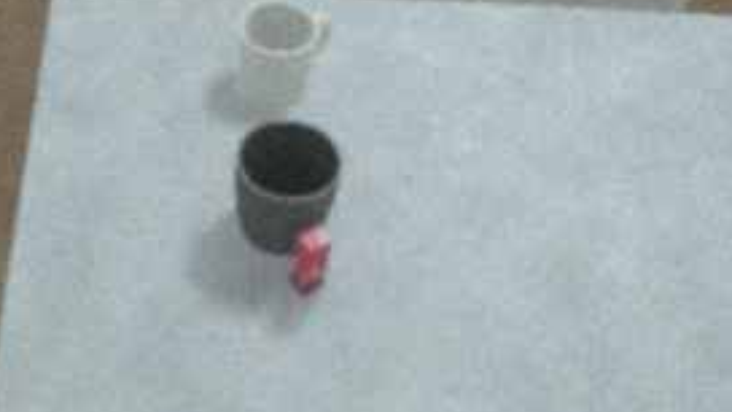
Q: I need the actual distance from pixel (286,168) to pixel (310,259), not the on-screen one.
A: 4.5 in
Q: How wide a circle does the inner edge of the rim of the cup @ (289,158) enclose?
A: 3.1 in
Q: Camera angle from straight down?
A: 39°
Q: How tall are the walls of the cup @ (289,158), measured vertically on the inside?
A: 3.2 in
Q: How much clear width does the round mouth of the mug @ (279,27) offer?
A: 2.6 in
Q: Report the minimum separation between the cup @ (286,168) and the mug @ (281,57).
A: 3.3 in
